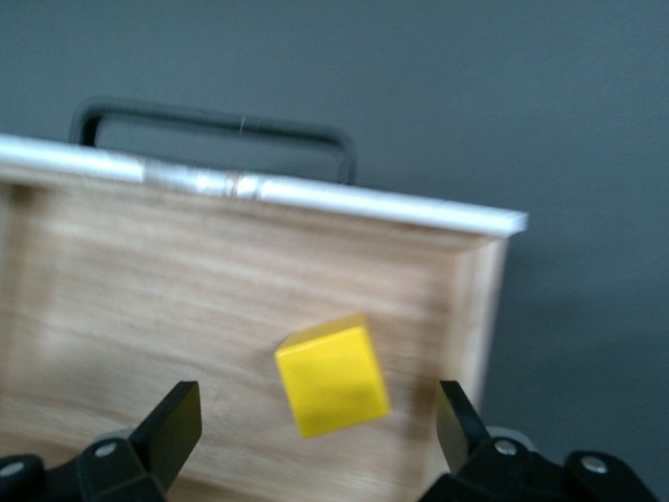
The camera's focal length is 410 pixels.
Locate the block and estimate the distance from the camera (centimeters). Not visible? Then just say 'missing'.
(332, 377), 21.0 cm
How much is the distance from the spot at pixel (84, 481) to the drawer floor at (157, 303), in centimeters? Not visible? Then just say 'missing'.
17.7
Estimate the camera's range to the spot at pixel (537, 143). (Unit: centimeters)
34.0
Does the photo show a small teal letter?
No
